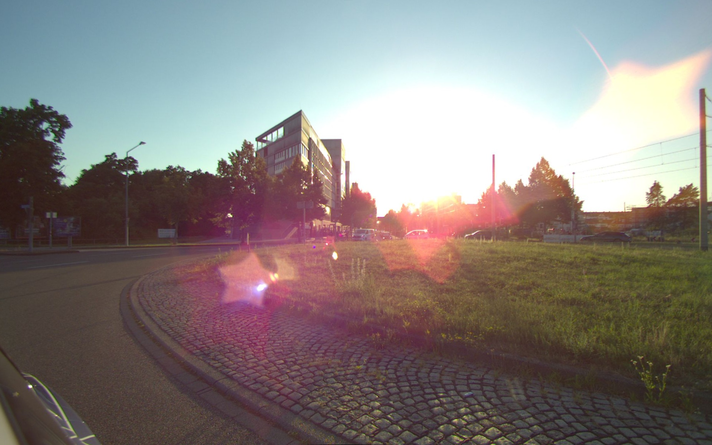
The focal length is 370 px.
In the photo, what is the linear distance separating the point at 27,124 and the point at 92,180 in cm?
2124

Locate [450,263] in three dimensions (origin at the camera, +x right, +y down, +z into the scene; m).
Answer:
(3.04, 1.25, 11.25)

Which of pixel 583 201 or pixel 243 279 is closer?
pixel 243 279

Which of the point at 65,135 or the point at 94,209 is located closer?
the point at 65,135

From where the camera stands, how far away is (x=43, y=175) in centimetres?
3847

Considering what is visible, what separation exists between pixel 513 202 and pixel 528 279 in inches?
2677

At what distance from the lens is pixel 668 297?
5880mm

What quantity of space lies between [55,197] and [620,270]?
181 feet

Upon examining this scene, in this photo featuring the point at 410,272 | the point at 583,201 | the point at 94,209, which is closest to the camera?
the point at 410,272

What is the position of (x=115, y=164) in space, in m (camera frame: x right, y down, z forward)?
(-45.55, -10.72, 71.88)

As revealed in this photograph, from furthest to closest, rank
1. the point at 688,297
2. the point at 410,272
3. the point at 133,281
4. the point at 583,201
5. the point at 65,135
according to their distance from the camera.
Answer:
the point at 583,201
the point at 65,135
the point at 133,281
the point at 410,272
the point at 688,297

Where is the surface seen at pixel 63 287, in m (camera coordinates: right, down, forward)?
(-7.40, 1.67, 9.55)

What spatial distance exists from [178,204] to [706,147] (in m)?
45.0

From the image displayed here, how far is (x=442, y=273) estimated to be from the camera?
9303 millimetres

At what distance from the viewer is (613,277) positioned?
809cm

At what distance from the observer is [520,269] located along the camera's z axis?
9993 millimetres

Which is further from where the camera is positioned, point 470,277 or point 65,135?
point 65,135

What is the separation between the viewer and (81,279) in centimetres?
1130

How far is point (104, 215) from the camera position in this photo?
5197 cm

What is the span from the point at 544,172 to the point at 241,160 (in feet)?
177

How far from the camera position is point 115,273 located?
12979 millimetres

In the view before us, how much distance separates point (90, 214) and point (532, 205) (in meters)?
71.8

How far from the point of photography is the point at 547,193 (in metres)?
65.7
